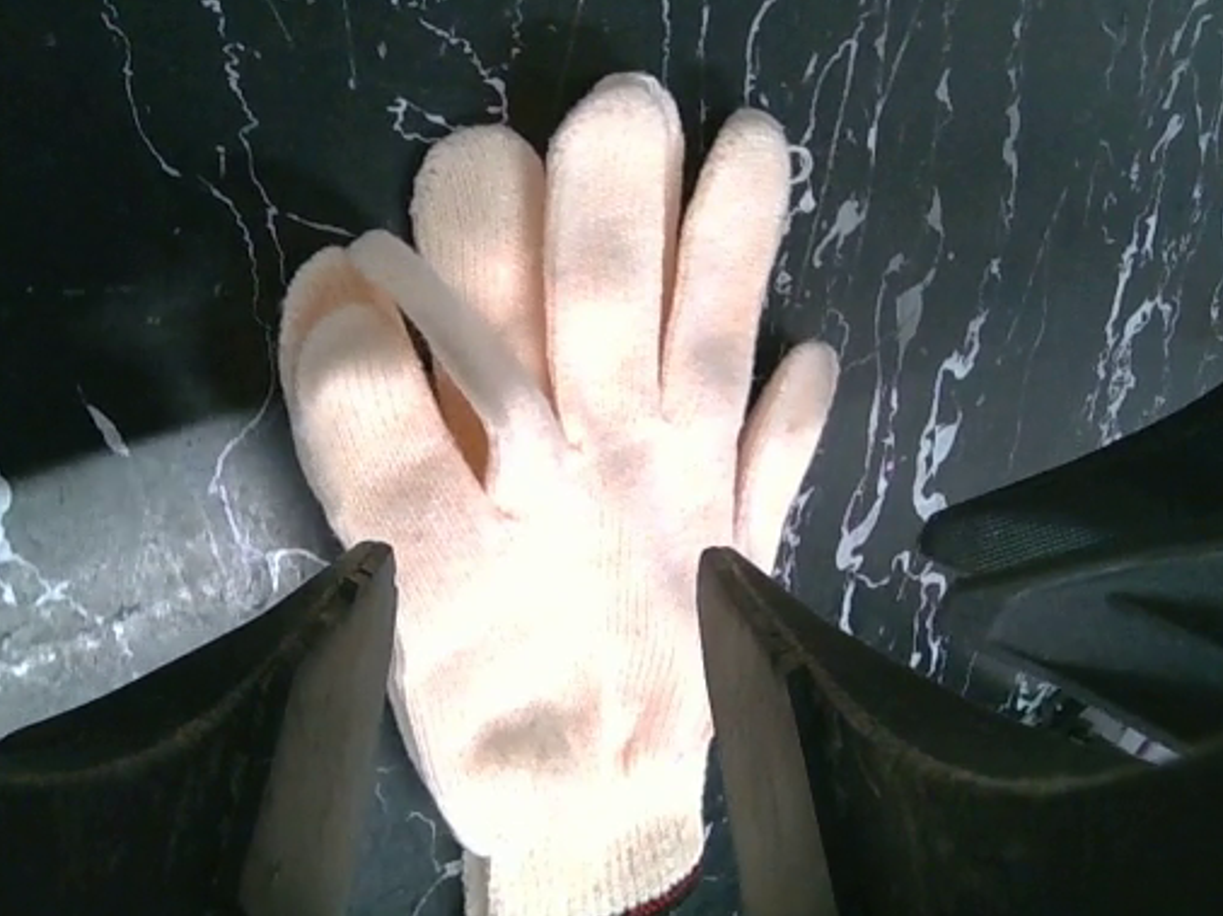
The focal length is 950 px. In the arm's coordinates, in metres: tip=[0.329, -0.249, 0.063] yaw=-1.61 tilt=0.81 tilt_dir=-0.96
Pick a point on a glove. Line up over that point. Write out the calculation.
Glove: pixel (549, 484)
Where the gripper would land: (450, 504)
Error right in the picture: about 0.021 m
Error up in the picture: about -0.002 m
Picture right, in the arm's axes = (cos(yaw), sin(yaw)) = (cos(-1.61), sin(-1.61)) = (-0.039, -0.999)
Picture up, in the arm's axes = (-sin(yaw), cos(yaw)) = (0.999, -0.039)
Move = error right * picture right + error up * picture up = 0.021 * (-0.039, -0.999) + (-0.002) * (0.999, -0.039) = (-0.003, -0.021) m
New position = tip + move = (0.329, -0.249) + (-0.003, -0.021) = (0.326, -0.270) m
Distance to move = sqrt((-0.003)^2 + (-0.021)^2) = 0.021 m
Lined up to begin with (within 0.02 m)? 0.021 >= 0.02, so no
